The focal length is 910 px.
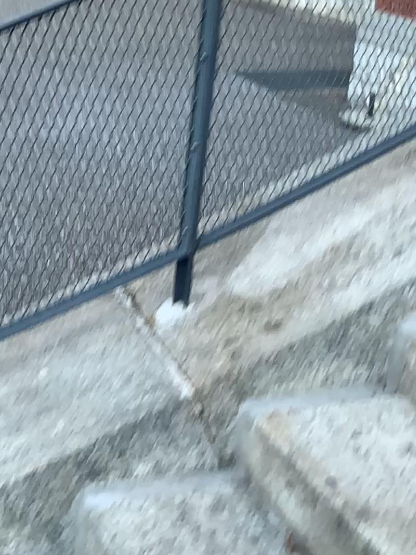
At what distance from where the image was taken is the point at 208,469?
5.89ft

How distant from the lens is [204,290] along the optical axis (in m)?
2.04

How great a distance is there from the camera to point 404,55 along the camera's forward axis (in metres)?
1.99

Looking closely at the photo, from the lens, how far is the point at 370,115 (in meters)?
2.03

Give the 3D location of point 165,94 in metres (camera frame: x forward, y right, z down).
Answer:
(1.79, -0.08, -0.37)

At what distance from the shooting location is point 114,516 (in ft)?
5.72

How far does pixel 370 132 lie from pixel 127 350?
73cm

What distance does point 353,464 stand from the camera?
1.68 m

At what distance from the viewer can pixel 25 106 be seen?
1.71m

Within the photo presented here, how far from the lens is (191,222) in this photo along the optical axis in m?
1.96

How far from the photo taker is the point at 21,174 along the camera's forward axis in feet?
5.77

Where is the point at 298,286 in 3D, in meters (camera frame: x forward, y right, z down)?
(1.91, 0.19, 0.02)

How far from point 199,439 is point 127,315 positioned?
37 centimetres

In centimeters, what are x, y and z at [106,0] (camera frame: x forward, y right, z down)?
(167, -19, -52)

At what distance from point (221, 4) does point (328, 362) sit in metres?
0.74
